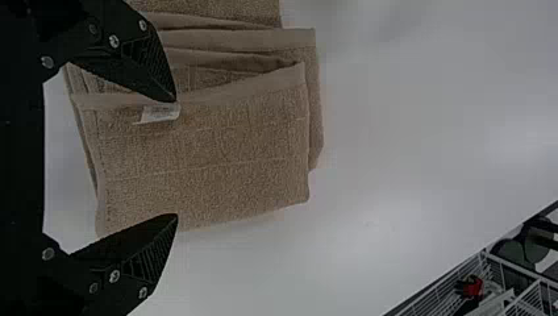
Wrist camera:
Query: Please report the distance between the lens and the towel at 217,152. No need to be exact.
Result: Roughly 24 cm.
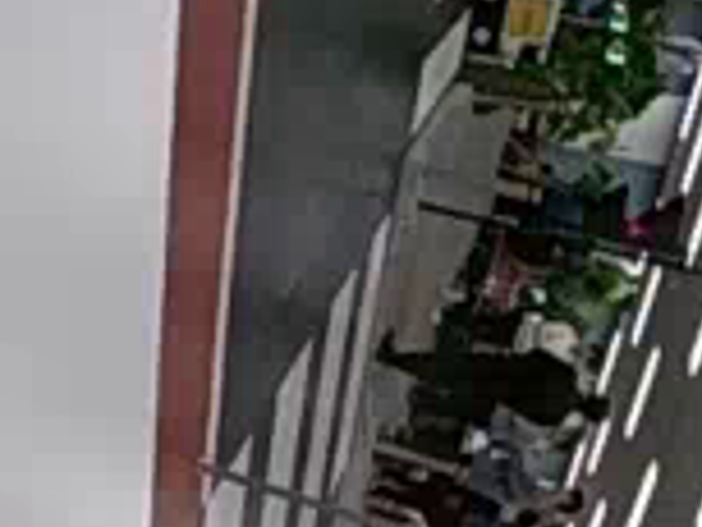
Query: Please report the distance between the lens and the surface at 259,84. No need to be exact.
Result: Roughly 337 cm.
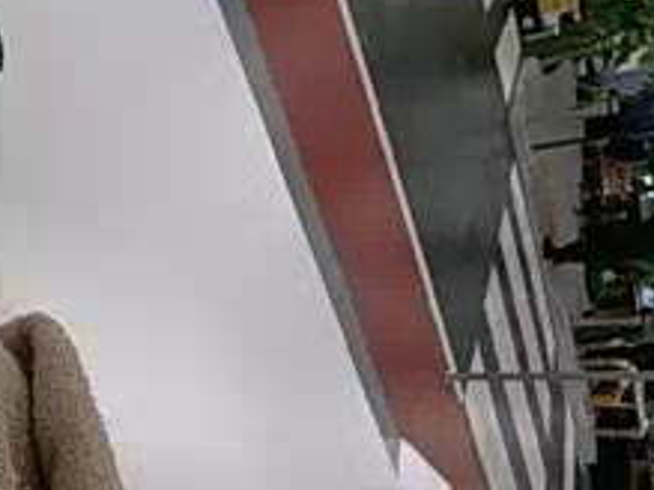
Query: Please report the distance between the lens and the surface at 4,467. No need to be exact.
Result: Roughly 13 cm.
